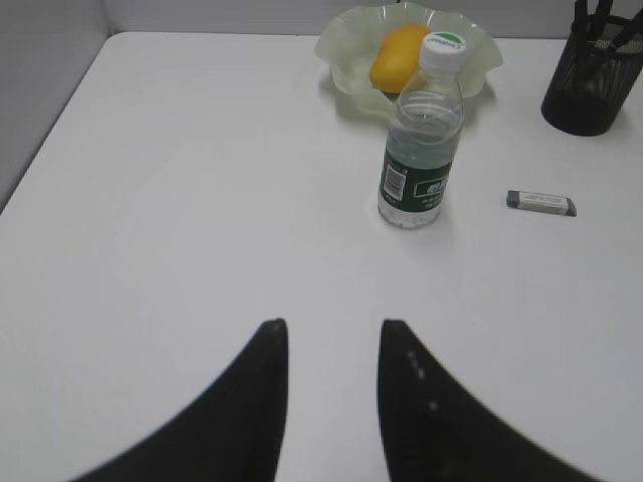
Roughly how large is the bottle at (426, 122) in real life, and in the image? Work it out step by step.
Real size ≈ 17.0 cm
Edge pixels: (400, 226), (449, 33)
Size in the image = √((449 − 400)² + (226 − 33)²) = 199 px
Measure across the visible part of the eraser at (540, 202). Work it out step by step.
Real size ≈ 6.4 cm
Edge pixels: (506, 198), (576, 207)
Size in the image = √((576 − 506)² + (207 − 198)²) = 71 px
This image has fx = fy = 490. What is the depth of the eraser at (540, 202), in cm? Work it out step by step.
Depth = focal length × real size / size in the image = 490 × 6.4 / 71 = 44.2 cm
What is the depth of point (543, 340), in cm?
38.3
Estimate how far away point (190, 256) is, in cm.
43.3
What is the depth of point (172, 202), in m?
0.476
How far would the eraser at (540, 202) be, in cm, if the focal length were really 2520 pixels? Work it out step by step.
Depth = focal length × real size / size in the image = 2520 × 6.4 / 71 = 227.2 cm
